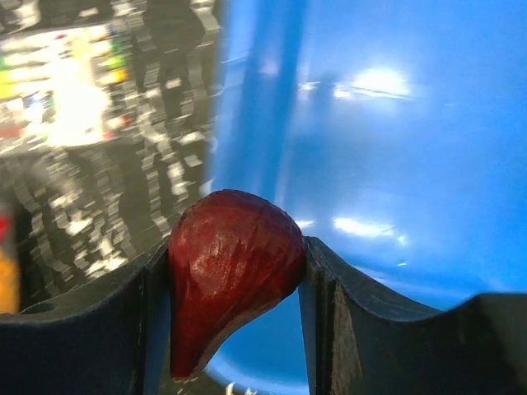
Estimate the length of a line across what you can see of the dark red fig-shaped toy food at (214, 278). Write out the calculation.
True size ≈ 4.0 cm
Opposite edges: (173, 229), (250, 319)
Apparent size = √((250 − 173)² + (319 − 229)²) = 118 px
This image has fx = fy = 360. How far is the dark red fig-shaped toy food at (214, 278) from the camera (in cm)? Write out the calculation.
Depth = focal length × true size / apparent size = 360 × 4.0 / 118 = 12.2 cm
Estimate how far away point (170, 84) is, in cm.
30.3
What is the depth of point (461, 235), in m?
0.307
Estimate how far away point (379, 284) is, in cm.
9.1
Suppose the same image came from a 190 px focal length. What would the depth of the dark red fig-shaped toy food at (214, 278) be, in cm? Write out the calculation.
Depth = focal length × true size / apparent size = 190 × 4.0 / 118 = 6.4 cm
